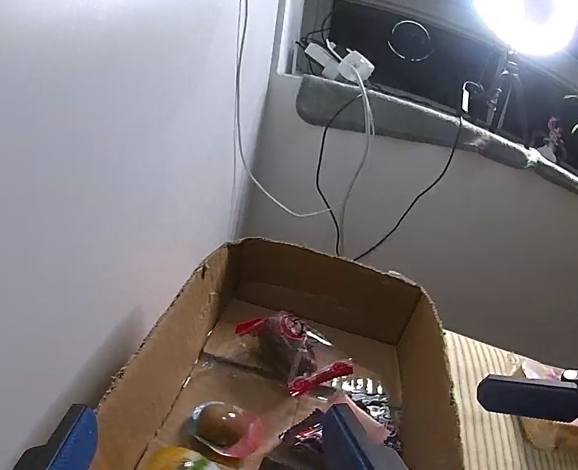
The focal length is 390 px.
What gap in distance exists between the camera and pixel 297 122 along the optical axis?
620 millimetres

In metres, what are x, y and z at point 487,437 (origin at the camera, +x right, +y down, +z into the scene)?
(0.168, 0.147, 0.248)

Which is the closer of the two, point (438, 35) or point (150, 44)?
point (150, 44)

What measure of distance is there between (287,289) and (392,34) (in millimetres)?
1435

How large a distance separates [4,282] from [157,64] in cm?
16.3

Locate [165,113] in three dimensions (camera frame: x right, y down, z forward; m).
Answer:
(-0.081, -0.087, 0.250)

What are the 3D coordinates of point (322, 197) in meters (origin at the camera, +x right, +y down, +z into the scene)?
(0.058, -0.064, 0.657)

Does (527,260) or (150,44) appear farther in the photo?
(527,260)

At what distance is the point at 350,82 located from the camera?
637 mm

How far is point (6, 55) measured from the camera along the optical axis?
0.316ft

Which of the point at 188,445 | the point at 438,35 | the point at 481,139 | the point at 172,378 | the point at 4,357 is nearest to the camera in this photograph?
the point at 4,357

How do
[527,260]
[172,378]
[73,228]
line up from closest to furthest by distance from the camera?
[73,228], [172,378], [527,260]

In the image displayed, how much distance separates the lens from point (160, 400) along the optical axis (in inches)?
7.69

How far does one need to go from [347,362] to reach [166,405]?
0.125 meters

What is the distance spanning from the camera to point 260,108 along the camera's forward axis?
22.86 inches

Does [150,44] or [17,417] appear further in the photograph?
[150,44]

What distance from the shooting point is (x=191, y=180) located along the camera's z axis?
0.339 meters

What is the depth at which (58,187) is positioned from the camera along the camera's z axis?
0.148 m

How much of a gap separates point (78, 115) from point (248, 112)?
376 millimetres

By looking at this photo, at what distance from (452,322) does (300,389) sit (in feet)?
1.958

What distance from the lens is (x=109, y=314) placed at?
224mm

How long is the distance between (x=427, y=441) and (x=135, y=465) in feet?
0.553

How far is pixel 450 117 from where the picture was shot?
0.593 m
